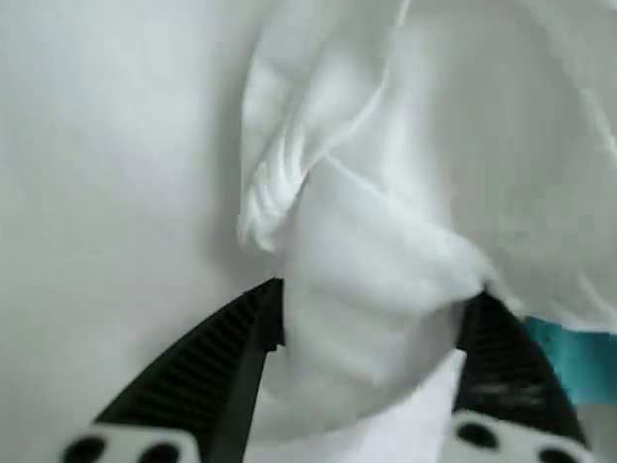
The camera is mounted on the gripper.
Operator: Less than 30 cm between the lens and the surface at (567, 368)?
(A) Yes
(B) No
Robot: (A)
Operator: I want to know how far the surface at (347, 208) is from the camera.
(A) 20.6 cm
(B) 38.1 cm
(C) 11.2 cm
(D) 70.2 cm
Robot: (C)
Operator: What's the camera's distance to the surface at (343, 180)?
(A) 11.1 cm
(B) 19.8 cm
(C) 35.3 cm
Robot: (A)
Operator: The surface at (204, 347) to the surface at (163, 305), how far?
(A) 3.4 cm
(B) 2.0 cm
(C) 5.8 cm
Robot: (A)
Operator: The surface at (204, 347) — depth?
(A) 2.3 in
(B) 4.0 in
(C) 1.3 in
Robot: (B)
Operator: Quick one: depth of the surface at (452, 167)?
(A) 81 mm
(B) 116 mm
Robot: (B)
